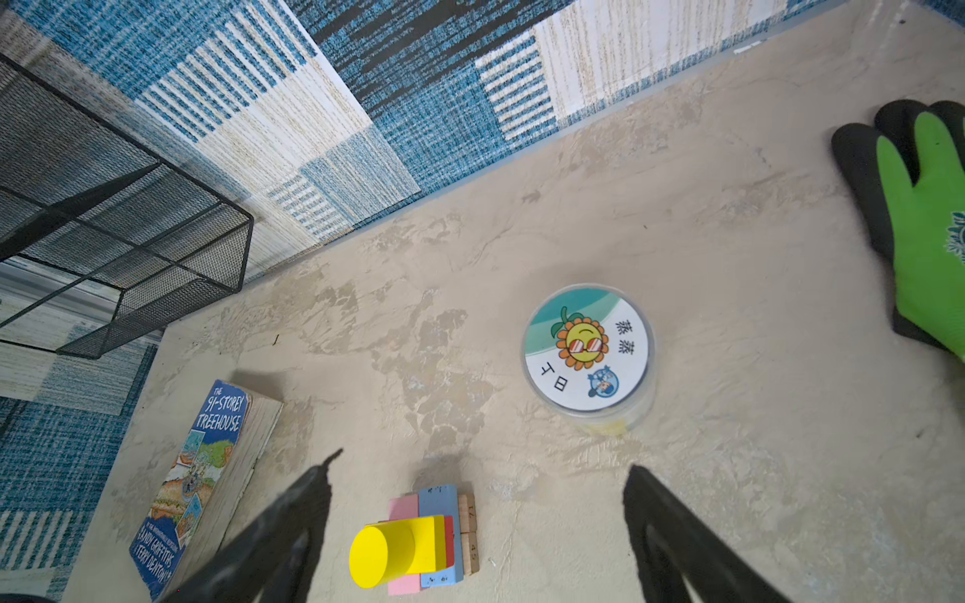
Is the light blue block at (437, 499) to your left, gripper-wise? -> Yes.
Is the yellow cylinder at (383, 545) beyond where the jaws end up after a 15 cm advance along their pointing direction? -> No.
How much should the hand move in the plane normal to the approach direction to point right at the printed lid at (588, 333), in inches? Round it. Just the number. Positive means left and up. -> (-3, -1)
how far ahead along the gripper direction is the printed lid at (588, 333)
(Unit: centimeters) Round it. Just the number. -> 12
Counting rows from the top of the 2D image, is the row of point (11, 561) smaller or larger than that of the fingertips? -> Larger.
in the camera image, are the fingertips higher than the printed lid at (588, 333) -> No.
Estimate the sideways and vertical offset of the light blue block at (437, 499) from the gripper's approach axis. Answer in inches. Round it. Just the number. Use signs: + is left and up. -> (1, -7)
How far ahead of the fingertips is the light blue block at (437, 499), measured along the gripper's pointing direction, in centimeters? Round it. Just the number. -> 11
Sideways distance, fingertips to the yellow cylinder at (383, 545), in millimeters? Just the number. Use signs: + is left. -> 57
